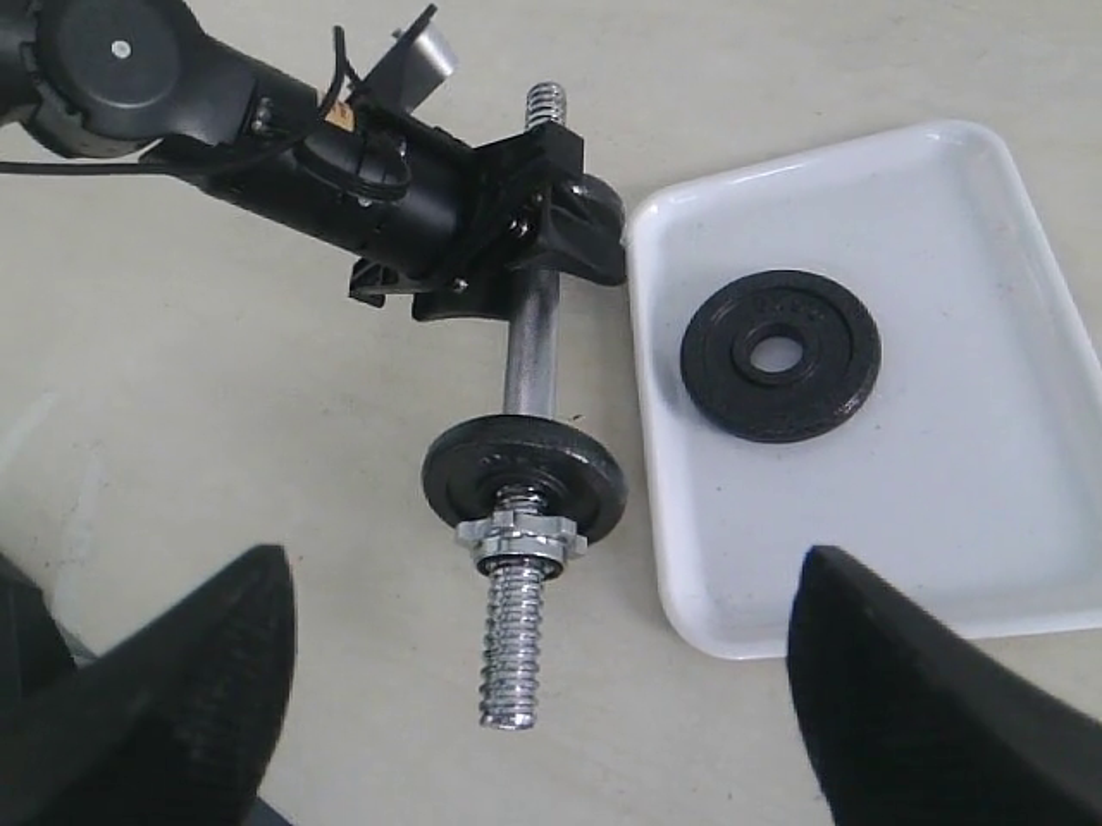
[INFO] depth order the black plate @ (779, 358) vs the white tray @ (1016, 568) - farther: the black plate
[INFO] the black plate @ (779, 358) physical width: 4 in
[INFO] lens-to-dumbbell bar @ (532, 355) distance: 13 in
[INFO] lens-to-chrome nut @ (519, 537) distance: 11 in
